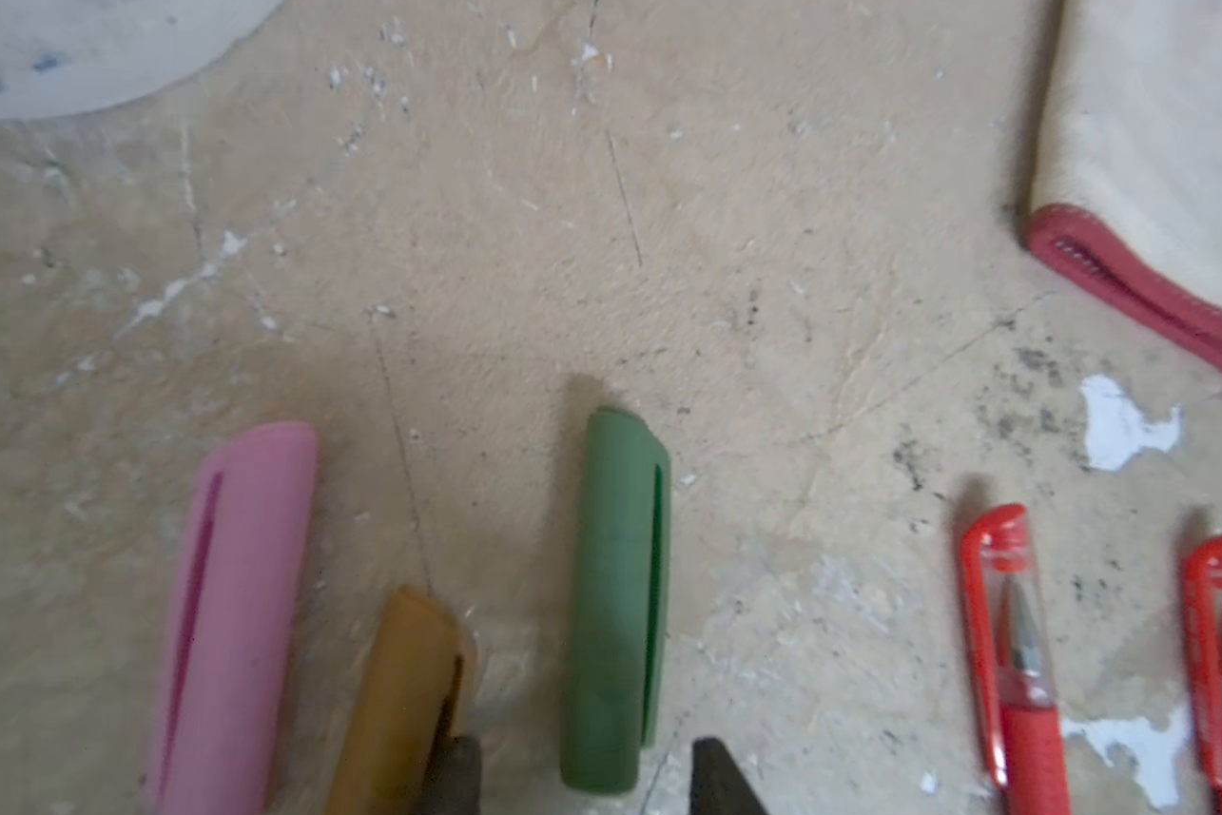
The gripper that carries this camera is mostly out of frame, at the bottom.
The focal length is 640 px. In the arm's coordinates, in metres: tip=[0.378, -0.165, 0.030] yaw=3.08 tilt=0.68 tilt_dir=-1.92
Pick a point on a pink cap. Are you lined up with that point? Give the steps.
Pink cap: pixel (235, 644)
Where the gripper would land if lowered straight down: (569, 772)
Offset right in the image: about -0.049 m
Offset up in the image: about 0.020 m
Image right, in the arm's axes = (cos(yaw), sin(yaw)) = (cos(3.08), sin(3.08)) = (-0.998, 0.062)
Image up, in the arm's axes = (-sin(yaw), cos(yaw)) = (-0.062, -0.998)
Move = offset right * image right + offset up * image up = -0.049 * (-0.998, 0.062) + 0.020 * (-0.062, -0.998) = (0.048, -0.023) m
Target = tip + move = (0.378, -0.165) + (0.048, -0.023) = (0.426, -0.188) m
Distance to move = sqrt(0.048^2 + (-0.023)^2) = 0.053 m
Lined up (within 0.02 m)? 0.053 >= 0.02, so no
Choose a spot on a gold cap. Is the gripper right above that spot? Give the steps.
Gold cap: pixel (387, 744)
Where the gripper would land if lowered straight down: (569, 772)
Offset right in the image: about -0.027 m
Offset up in the image: about 0.006 m
Image right, in the arm's axes = (cos(yaw), sin(yaw)) = (cos(3.08), sin(3.08)) = (-0.998, 0.062)
Image up, in the arm's axes = (-sin(yaw), cos(yaw)) = (-0.062, -0.998)
Move = offset right * image right + offset up * image up = -0.027 * (-0.998, 0.062) + 0.006 * (-0.062, -0.998) = (0.027, -0.008) m
Target = tip + move = (0.378, -0.165) + (0.027, -0.008) = (0.405, -0.173) m
Distance to move = sqrt(0.027^2 + (-0.008)^2) = 0.028 m
Lined up (within 0.02 m)? 0.028 >= 0.02, so no
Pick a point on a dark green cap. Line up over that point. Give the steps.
Dark green cap: pixel (615, 593)
Where the gripper would land if lowered straight down: (569, 772)
Offset right in the image: about 0.007 m
Offset up in the image: about 0.026 m
Image right, in the arm's axes = (cos(yaw), sin(yaw)) = (cos(3.08), sin(3.08)) = (-0.998, 0.062)
Image up, in the arm's axes = (-sin(yaw), cos(yaw)) = (-0.062, -0.998)
Move = offset right * image right + offset up * image up = 0.007 * (-0.998, 0.062) + 0.026 * (-0.062, -0.998) = (-0.009, -0.026) m
Target = tip + move = (0.378, -0.165) + (-0.009, -0.026) = (0.369, -0.191) m
Distance to move = sqrt((-0.009)^2 + (-0.026)^2) = 0.028 m
Lined up to begin with (within 0.02 m)? 0.028 >= 0.02, so no
